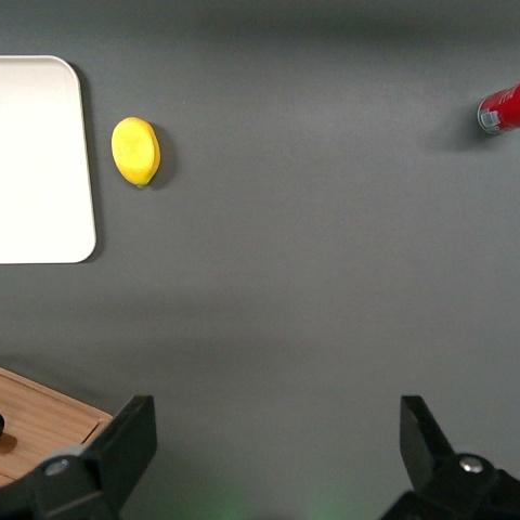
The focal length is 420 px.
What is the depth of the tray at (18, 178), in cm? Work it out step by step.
Real size ≈ 27.4 cm
Opposite edges: (21, 56), (21, 262)
Apparent size = 262 − 56 = 206 px
Depth = focal length × real size / apparent size = 420 × 27.4 / 206 = 55.9 cm
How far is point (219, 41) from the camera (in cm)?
54.1
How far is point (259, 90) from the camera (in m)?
0.554
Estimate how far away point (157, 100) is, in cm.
55.2
